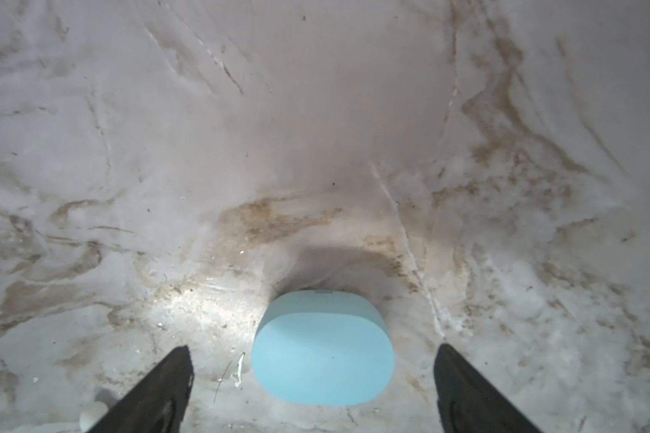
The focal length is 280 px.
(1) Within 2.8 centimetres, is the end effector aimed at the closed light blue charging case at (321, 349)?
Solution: yep
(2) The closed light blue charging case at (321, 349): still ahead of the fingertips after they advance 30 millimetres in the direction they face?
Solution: nope
